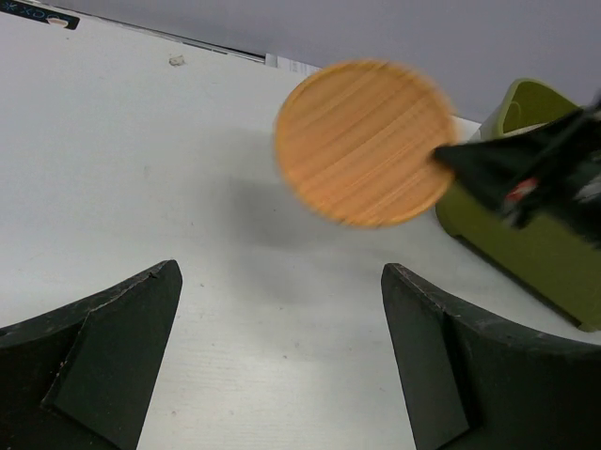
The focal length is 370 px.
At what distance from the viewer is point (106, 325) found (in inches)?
3.61

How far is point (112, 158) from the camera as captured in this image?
18.09 inches

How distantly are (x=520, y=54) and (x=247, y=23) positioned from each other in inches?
21.20

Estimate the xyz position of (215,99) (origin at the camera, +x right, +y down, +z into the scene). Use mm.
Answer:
(-133, -197, 576)

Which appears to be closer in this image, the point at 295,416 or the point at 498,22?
the point at 295,416

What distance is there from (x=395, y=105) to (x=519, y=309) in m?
0.388

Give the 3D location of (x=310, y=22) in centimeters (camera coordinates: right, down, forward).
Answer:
(1.8, -36.3, 65.9)

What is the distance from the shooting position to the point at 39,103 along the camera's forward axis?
466 millimetres

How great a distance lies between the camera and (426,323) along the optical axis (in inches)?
3.94

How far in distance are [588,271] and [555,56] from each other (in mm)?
492

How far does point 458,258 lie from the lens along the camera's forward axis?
22.51 inches

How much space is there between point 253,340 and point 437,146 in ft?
0.907

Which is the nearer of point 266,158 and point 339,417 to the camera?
point 339,417

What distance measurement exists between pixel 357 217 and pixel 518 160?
0.140 metres

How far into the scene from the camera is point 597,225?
27.0cm

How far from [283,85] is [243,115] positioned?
4.81 inches

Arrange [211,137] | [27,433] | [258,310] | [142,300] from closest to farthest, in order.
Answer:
[27,433] < [142,300] < [258,310] < [211,137]

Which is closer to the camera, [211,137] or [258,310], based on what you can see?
[258,310]

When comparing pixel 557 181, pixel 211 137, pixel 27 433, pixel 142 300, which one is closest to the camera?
pixel 27 433

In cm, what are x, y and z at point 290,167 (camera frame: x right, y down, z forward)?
(-1.0, -5.3, 34.4)

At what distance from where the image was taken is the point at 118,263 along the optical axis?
15.50 inches

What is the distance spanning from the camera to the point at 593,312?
1.755 feet

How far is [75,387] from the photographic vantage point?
0.079 meters
